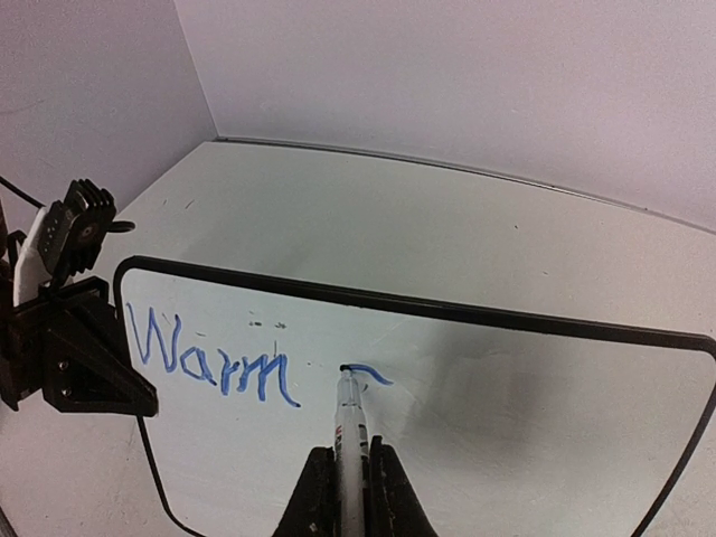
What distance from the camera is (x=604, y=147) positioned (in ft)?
1.43

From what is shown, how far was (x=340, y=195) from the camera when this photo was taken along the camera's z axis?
1.764ft

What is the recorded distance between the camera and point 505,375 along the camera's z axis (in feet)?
0.44

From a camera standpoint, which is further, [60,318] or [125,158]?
[125,158]

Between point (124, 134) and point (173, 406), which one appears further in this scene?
point (124, 134)

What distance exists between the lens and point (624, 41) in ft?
1.07

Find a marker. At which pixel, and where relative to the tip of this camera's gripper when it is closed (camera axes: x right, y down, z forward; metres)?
(349, 416), offset (-0.002, -0.007, 0.017)

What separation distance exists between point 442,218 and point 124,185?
1.875ft

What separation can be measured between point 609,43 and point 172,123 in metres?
0.76

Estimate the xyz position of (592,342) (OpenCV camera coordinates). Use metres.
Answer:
(0.090, 0.027, 0.122)

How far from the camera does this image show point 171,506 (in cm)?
22.6

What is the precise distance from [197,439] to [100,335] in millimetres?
86

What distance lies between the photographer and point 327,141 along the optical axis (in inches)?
26.71

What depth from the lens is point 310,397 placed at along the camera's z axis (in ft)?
0.53

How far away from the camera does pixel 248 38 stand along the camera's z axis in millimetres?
584

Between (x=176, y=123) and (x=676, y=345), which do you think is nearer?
(x=676, y=345)

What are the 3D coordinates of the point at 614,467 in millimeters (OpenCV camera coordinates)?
(118, 87, 128)

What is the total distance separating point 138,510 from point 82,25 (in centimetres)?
69.6
